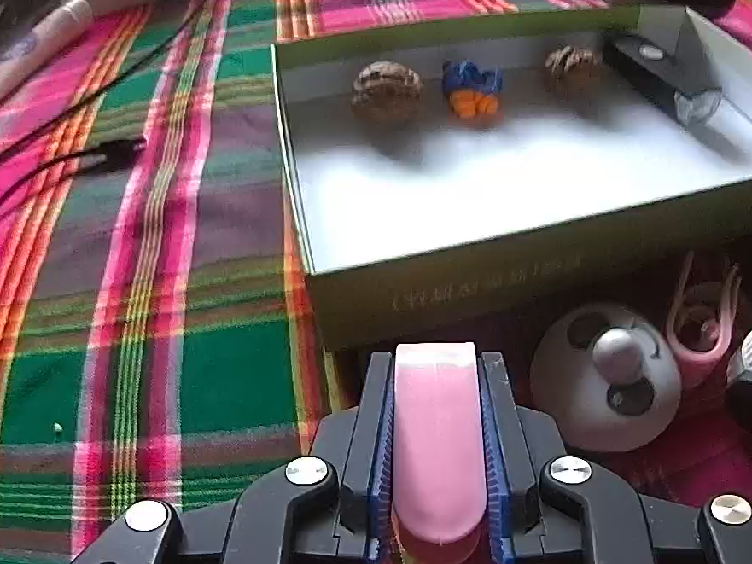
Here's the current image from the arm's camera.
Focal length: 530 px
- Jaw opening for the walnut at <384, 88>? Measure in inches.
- ~1.2 inches
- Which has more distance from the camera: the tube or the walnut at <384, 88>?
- the tube
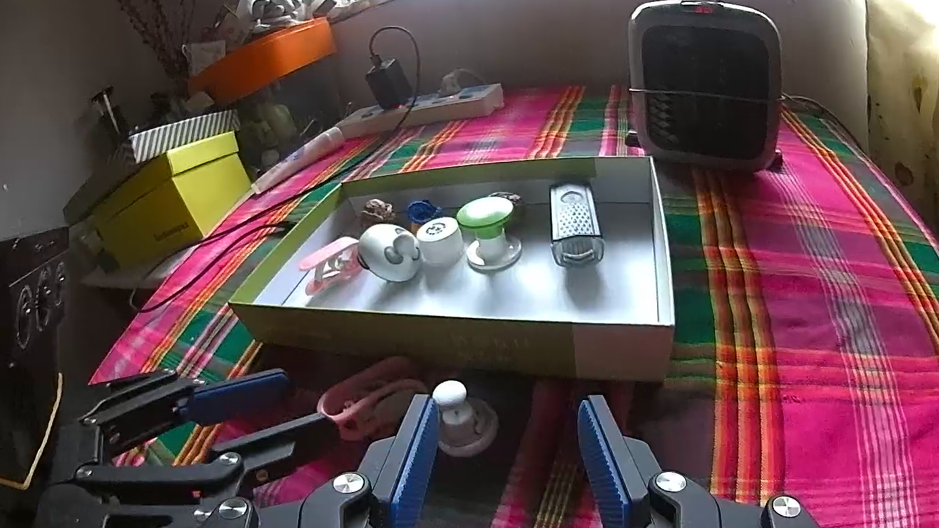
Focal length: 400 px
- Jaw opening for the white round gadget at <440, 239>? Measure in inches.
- ~1.0 inches
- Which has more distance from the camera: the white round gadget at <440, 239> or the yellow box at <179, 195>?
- the yellow box
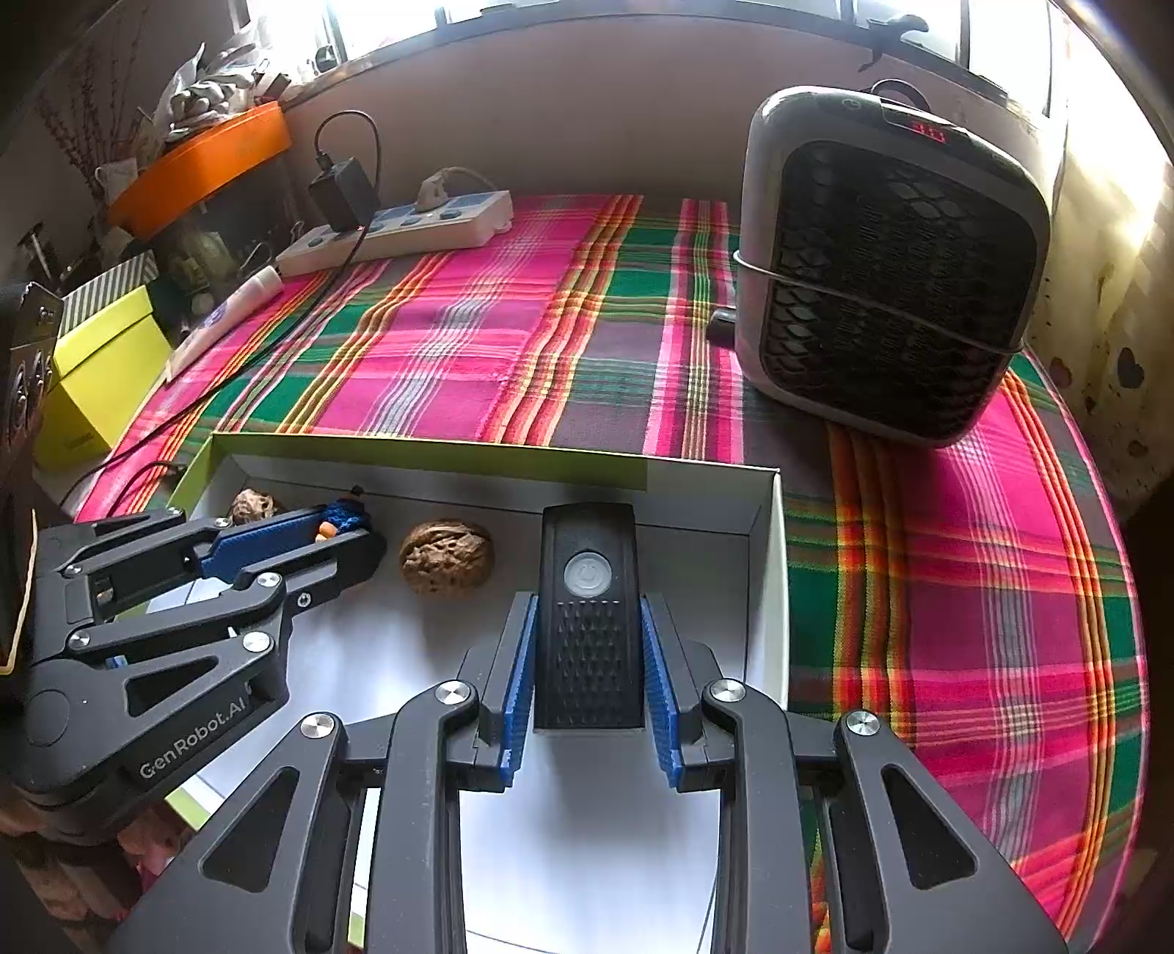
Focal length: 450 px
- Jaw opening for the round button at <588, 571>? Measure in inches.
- ~0.5 inches
